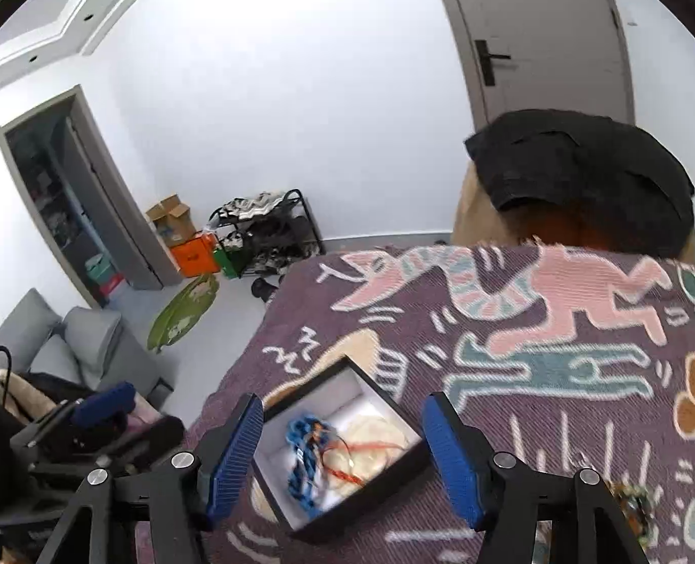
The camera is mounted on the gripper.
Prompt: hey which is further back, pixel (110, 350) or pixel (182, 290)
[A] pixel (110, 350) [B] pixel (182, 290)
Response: B

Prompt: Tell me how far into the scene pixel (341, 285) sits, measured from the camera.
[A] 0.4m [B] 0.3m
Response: A

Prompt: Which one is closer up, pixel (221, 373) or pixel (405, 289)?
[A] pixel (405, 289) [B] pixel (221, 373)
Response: A

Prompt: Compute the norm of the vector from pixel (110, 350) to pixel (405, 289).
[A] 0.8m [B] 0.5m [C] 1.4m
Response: C

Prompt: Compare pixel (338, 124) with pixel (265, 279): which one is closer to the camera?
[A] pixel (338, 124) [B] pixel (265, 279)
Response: A

